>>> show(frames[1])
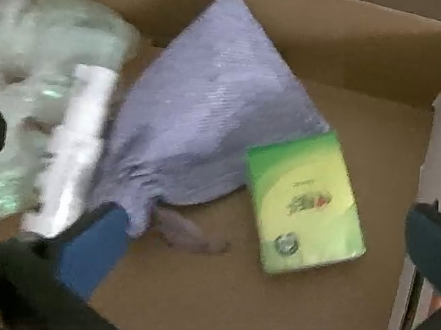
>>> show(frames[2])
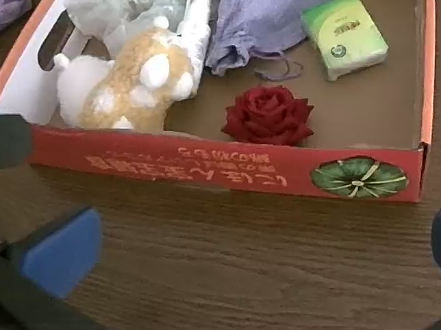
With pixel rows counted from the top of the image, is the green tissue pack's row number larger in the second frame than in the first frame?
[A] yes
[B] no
[B] no

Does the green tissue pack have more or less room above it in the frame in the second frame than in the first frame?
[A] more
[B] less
[B] less

